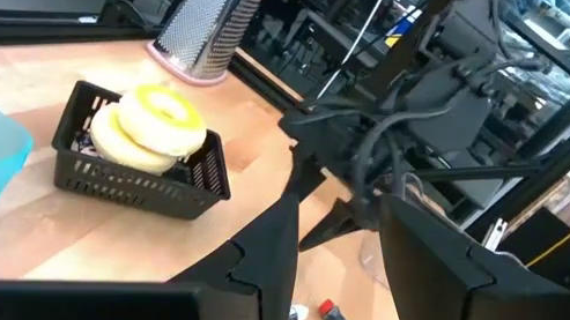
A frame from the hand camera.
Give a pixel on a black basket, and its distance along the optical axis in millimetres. (135, 187), 343 mm
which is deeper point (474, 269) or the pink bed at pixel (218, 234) Can't see any pink bed
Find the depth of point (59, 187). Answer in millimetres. 334 mm
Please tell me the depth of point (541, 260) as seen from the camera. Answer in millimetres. 3258 mm
